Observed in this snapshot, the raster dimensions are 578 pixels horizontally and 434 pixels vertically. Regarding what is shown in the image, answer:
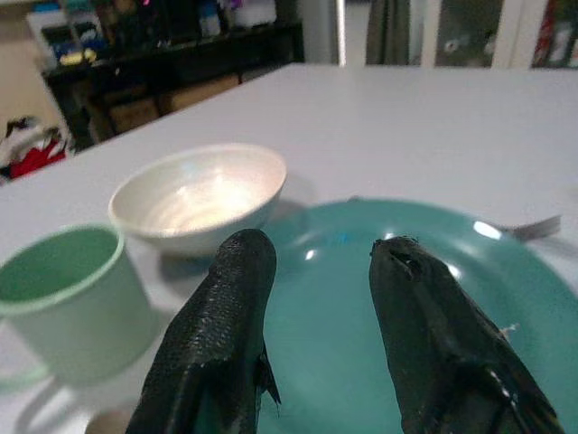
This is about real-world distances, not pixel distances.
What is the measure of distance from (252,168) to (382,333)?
0.290 m

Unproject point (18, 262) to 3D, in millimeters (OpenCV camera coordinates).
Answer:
(-175, 28, 234)

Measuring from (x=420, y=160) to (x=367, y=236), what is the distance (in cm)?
18.5

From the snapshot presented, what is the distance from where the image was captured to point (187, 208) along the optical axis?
36.3 cm

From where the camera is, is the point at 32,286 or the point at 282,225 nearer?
the point at 32,286

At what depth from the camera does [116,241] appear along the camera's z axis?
24.2cm

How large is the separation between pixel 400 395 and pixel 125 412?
0.636 ft

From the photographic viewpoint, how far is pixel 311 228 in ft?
0.999

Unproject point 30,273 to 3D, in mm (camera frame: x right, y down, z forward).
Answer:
(-171, 36, 239)

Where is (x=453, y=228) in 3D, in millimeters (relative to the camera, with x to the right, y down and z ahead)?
(126, 8, 286)

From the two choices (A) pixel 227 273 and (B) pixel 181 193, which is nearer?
(A) pixel 227 273

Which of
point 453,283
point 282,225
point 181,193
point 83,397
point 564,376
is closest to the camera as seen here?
point 453,283

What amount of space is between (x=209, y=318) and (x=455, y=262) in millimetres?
248

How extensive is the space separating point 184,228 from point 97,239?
0.333 ft

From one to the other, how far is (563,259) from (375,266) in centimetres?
25.9

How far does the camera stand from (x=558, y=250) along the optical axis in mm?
288

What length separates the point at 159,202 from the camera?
35.3 cm

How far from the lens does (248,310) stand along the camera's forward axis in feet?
0.220

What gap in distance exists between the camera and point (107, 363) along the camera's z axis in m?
0.228

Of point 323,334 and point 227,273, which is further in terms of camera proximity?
point 323,334

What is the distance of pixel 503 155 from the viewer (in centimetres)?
42.7

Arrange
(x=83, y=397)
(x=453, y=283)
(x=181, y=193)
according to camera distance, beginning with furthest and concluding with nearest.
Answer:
(x=181, y=193), (x=83, y=397), (x=453, y=283)

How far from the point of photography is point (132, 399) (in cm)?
22.3
